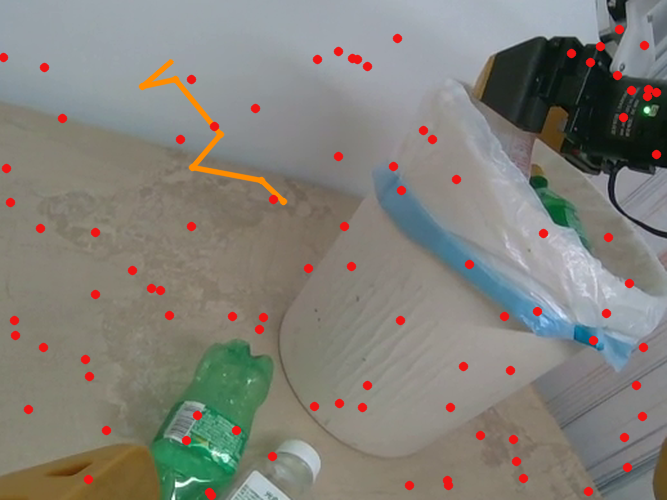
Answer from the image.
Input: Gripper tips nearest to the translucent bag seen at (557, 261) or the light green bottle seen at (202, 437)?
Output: the translucent bag
